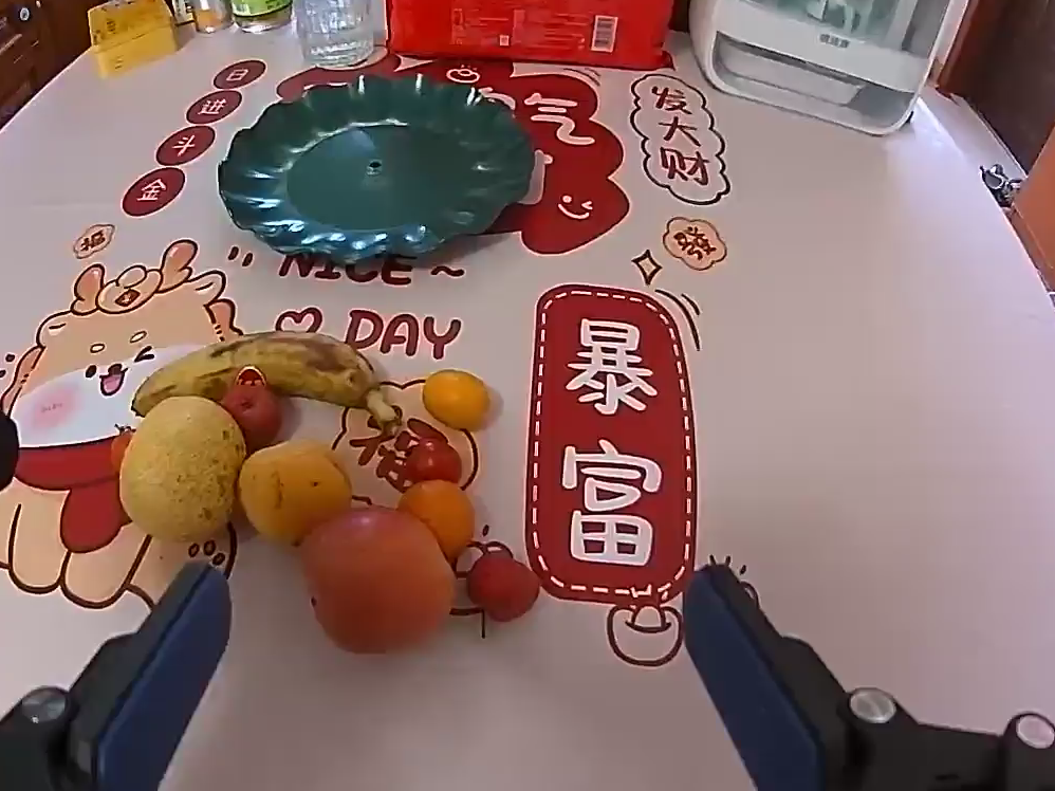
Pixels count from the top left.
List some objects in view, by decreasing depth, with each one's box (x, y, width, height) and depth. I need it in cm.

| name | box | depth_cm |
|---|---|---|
| green scalloped plate | [218, 74, 316, 189] | 47.9 |
| yellow banana | [132, 332, 269, 96] | 34.6 |
| small orange fruit | [422, 370, 69, 60] | 34.0 |
| small red fruit | [219, 368, 64, 85] | 33.3 |
| small red fruit | [402, 438, 61, 45] | 32.4 |
| small orange fruit | [399, 480, 77, 79] | 29.5 |
| small red fruit | [466, 551, 74, 71] | 28.2 |
| yellow pear | [118, 397, 128, 143] | 27.3 |
| red apple | [298, 507, 158, 147] | 25.1 |

